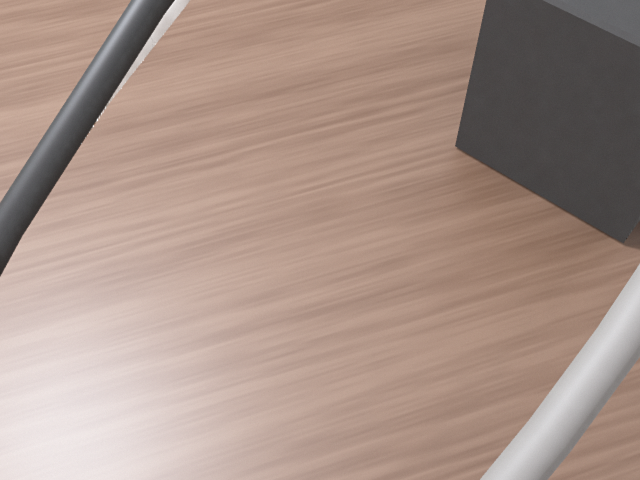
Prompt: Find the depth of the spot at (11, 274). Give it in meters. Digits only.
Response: 0.395

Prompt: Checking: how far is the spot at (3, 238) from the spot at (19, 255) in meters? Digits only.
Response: 0.333

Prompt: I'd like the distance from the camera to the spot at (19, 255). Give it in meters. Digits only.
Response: 0.401

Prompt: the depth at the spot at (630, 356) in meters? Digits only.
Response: 0.183

